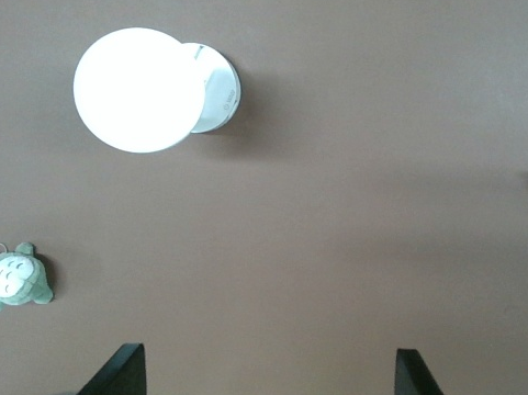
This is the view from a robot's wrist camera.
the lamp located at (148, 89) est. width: 11.2 cm
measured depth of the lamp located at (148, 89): 38.8 cm
